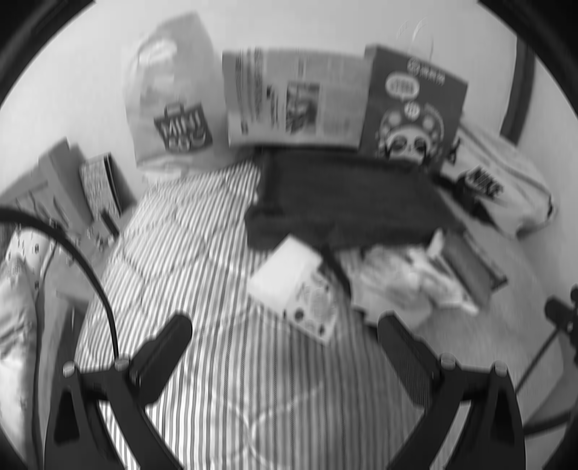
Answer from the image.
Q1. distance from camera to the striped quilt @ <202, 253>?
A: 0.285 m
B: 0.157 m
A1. A

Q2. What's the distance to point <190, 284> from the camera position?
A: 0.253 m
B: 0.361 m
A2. A

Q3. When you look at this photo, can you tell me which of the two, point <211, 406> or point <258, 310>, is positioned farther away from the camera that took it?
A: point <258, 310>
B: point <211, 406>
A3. A

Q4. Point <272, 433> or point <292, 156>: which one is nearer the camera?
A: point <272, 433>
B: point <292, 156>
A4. A

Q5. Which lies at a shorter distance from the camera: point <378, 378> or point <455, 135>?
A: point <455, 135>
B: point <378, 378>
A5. B

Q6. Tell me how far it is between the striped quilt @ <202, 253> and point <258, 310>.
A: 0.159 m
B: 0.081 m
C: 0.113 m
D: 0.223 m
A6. C

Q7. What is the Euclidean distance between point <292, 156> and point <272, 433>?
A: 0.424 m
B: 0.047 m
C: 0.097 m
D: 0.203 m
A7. A

